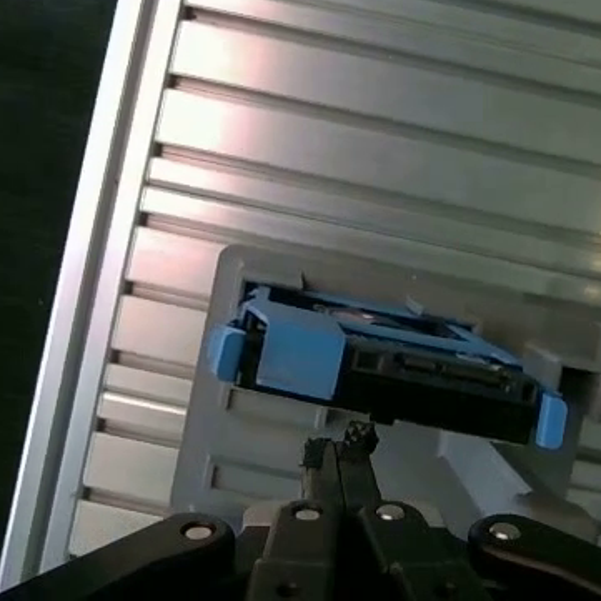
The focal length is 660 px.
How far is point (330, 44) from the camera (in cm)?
37.3
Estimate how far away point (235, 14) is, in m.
0.374
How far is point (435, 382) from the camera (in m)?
0.219
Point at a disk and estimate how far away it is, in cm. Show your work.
Pixel: (388, 363)
Edges: (218, 328), (563, 404)
Span in pixels = √((563 - 218)² + (404 - 328)²) = 353 px
Actual span ≈ 11.3 cm
Depth = focal length · actual span / span in pixels = 660 · 11.3 / 353 = 21.1 cm
